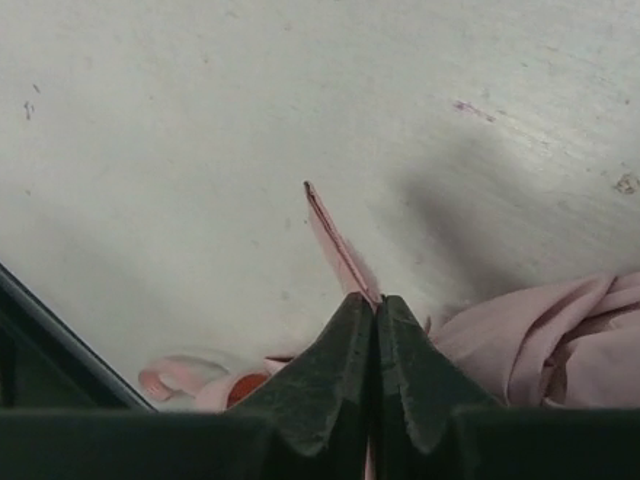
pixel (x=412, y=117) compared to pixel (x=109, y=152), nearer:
pixel (x=412, y=117)
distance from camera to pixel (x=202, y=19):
21.0cm
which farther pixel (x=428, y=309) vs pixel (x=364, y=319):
pixel (x=428, y=309)
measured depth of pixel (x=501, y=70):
14.6cm
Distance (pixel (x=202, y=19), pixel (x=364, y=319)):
13.2cm
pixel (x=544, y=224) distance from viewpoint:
15.0cm
